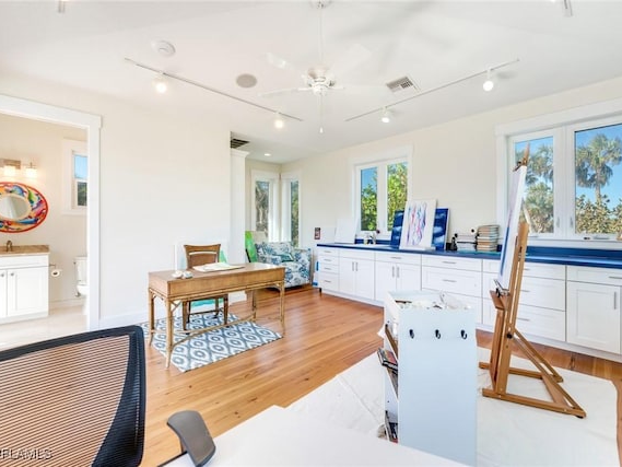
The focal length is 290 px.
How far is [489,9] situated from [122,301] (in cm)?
460

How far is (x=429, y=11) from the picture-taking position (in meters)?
2.16

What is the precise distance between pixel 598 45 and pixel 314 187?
4.54m

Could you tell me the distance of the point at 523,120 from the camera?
3.39 m

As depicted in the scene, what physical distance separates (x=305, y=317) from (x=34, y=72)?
3859 mm

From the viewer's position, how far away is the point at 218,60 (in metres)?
2.85

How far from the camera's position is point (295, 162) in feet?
21.8

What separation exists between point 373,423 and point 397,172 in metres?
3.96

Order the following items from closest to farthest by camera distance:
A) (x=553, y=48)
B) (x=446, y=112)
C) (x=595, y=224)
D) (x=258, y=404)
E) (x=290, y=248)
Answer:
(x=258, y=404) < (x=553, y=48) < (x=595, y=224) < (x=446, y=112) < (x=290, y=248)

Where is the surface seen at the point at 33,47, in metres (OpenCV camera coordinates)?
(-2.37, -1.59, 2.64)

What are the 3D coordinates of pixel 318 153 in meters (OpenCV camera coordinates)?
(0.17, -1.64, 6.03)

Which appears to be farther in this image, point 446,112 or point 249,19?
point 446,112

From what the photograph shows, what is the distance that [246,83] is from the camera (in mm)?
3262

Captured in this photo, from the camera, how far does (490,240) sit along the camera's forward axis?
353 centimetres

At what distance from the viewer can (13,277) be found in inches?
147

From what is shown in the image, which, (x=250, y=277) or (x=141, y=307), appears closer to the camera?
(x=250, y=277)

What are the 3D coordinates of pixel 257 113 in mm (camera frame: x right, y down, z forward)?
(-712, -1625, 4014)

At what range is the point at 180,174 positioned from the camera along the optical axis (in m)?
4.10

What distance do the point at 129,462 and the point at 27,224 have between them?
4.72 metres

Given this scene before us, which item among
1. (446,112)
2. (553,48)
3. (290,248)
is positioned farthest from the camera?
(290,248)

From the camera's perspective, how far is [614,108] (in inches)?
110

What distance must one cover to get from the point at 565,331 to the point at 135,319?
15.5 feet
